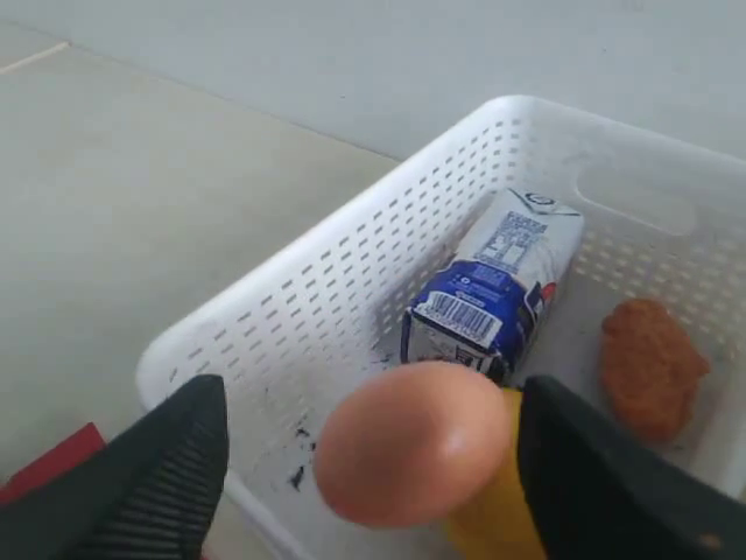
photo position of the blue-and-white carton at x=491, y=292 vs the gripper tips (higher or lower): Higher
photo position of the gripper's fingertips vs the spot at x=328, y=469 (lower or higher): Higher
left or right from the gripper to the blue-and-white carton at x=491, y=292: Right
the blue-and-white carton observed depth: 9 inches
